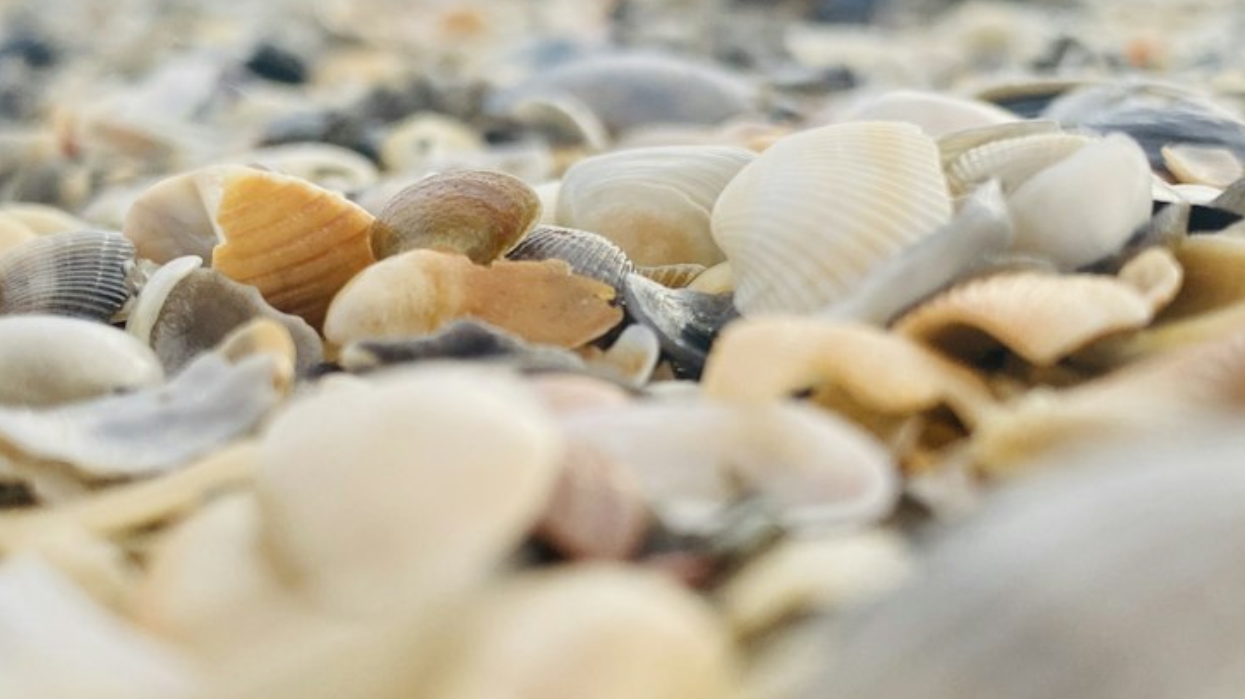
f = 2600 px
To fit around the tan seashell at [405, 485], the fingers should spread 2 cm.
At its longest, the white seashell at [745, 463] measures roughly 3 cm.
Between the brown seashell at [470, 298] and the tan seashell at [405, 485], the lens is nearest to the tan seashell.
